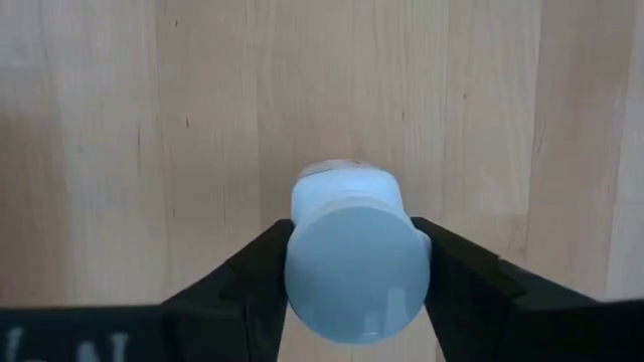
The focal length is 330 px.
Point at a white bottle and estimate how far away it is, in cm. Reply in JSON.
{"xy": [354, 263], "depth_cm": 8.5}
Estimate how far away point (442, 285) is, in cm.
8.3
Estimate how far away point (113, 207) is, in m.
0.163
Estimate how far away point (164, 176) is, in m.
0.162
